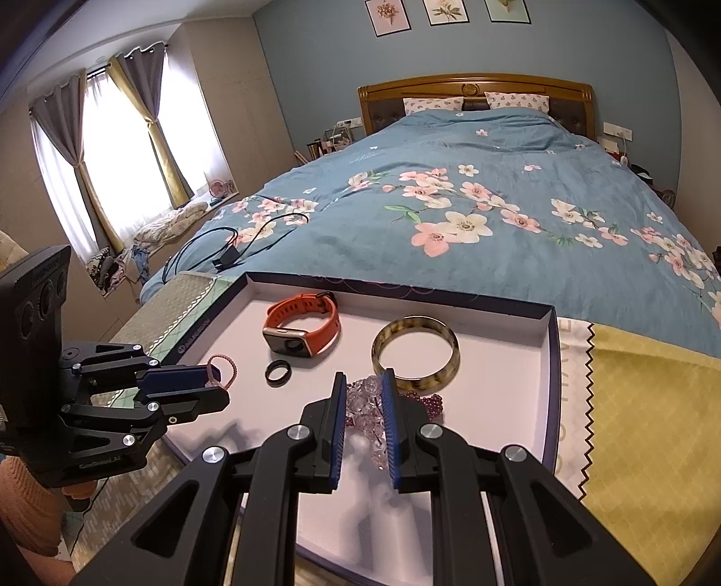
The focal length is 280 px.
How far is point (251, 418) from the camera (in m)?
0.183
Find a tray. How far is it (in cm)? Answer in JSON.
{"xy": [369, 533], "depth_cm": 11.3}
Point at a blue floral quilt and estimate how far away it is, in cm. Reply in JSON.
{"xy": [499, 202], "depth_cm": 52.7}
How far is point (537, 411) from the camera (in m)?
0.138
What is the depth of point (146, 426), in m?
0.104
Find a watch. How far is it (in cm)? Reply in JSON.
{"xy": [284, 341], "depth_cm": 21.0}
